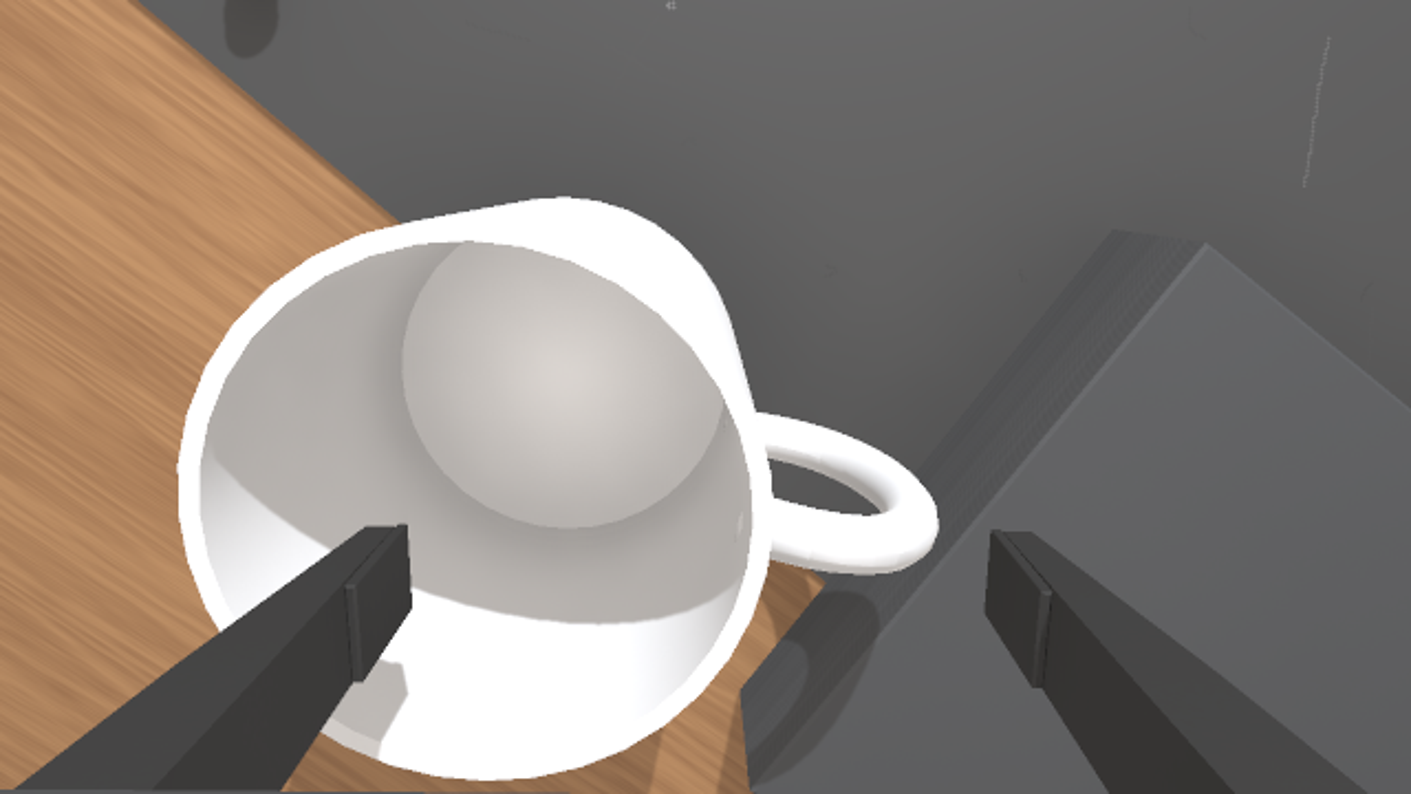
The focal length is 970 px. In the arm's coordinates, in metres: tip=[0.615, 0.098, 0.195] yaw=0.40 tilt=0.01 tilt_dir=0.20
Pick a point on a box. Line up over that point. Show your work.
Box: pixel (1156, 499)
Where the gripper would land: (694, 407)
Error right in the image ≈ 0.097 m
Error up in the image ≈ -0.010 m
Image right, in the arm's axes = (cos(yaw), sin(yaw)) = (cos(0.40), sin(0.40)) = (0.921, 0.389)
Image up, in the arm's axes = (-sin(yaw), cos(yaw)) = (-0.389, 0.921)
Move = error right · image right + error up · image up = 0.097 · (0.921, 0.389) + (-0.010) · (-0.389, 0.921) = (0.093, 0.029) m
New position = tip + move = (0.615, 0.098) + (0.093, 0.029) = (0.708, 0.127) m
Distance to move = √(0.093² + 0.029²) = 0.097 m
Lined up before moving (within 0.02 m)? 0.097 ≥ 0.02, so no
